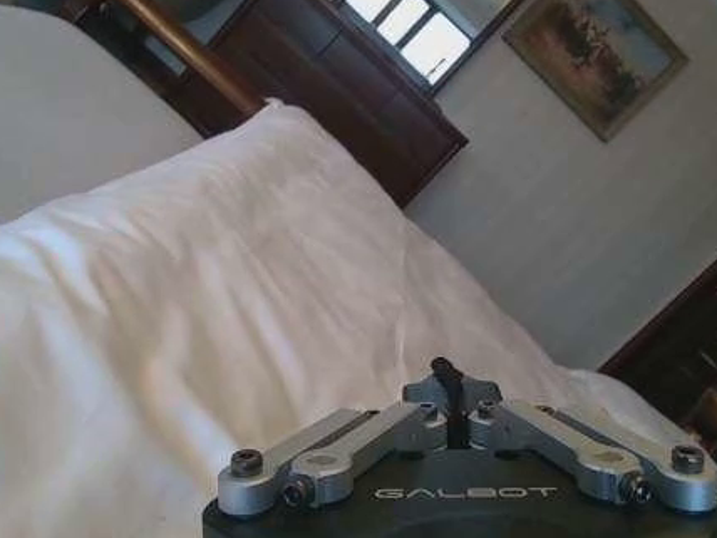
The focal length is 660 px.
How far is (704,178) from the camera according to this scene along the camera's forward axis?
349.2 cm

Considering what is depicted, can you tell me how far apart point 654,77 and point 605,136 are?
0.393m

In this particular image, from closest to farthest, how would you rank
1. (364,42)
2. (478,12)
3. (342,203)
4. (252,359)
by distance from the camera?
(252,359)
(342,203)
(364,42)
(478,12)

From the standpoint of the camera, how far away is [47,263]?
0.392 m

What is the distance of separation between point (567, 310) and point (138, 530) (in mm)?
3670

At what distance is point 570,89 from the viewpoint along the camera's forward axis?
11.104ft

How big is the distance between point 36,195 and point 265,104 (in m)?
0.875

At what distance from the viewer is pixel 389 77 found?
2.958m

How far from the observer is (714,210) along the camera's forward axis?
353.8 cm

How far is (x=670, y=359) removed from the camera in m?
3.615

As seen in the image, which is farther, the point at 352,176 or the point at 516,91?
the point at 516,91

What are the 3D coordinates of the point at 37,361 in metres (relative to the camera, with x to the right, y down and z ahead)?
(-0.146, 0.042, 0.315)

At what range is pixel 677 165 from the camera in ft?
11.408

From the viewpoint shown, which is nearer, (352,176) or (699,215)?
(352,176)

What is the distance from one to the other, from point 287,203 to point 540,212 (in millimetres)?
2912

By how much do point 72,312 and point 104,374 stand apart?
42 mm

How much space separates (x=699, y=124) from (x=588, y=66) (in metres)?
0.701

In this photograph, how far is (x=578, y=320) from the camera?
147.33 inches

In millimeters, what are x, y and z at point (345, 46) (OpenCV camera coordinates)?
(-53, -995, 2926)

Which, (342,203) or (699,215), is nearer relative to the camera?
(342,203)

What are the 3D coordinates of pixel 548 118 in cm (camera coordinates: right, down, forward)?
(101.7, -80.5, 343.6)

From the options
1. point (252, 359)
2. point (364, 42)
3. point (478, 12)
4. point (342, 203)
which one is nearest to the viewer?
point (252, 359)

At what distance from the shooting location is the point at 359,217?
1.083 meters
